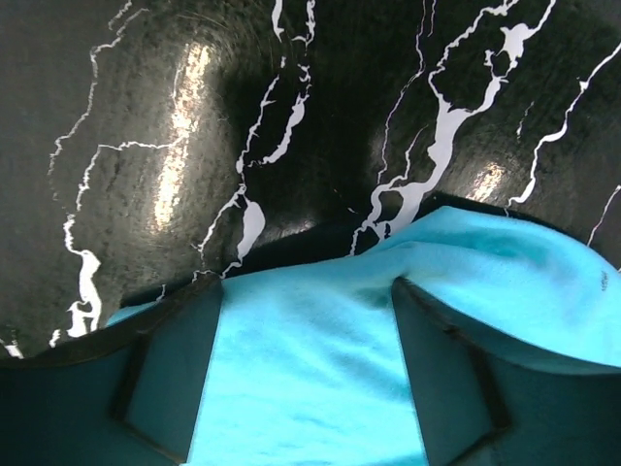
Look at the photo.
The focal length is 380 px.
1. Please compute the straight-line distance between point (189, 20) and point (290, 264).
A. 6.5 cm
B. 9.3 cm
B.
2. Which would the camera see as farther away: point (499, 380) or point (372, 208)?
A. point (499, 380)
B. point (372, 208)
B.
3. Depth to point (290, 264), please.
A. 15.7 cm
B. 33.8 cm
A.
